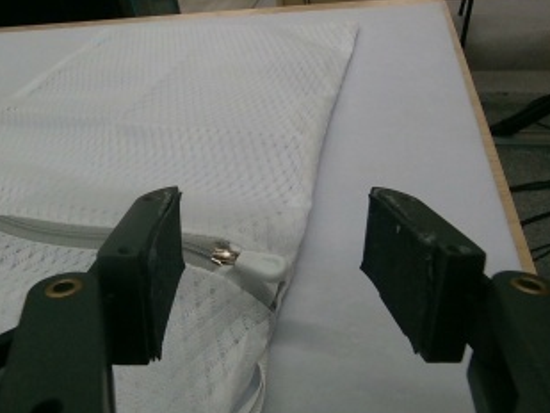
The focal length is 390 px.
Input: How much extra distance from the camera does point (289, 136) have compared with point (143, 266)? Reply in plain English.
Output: By about 0.170 meters.
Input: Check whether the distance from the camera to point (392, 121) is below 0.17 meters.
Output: No
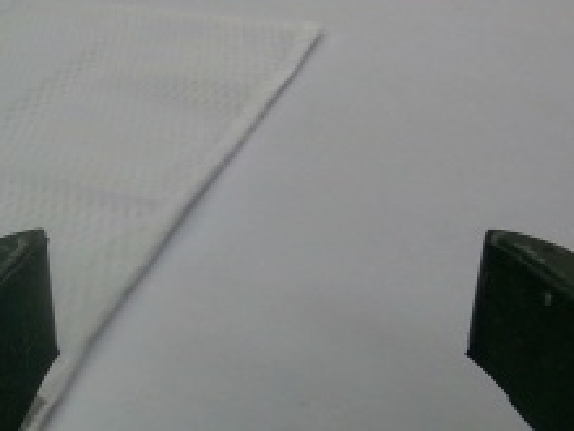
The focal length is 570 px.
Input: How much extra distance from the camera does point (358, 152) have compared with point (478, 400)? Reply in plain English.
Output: By about 0.099 meters.
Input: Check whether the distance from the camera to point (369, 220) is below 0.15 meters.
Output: No
